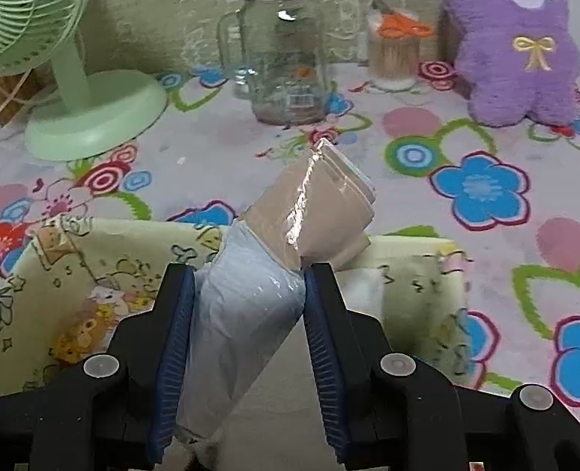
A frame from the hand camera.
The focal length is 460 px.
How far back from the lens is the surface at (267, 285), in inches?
4.7 in

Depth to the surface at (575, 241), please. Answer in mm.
292 mm

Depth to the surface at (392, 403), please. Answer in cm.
7.9 cm

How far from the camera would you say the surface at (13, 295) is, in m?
0.183 m

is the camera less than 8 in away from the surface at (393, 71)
no

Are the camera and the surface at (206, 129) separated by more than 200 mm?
yes

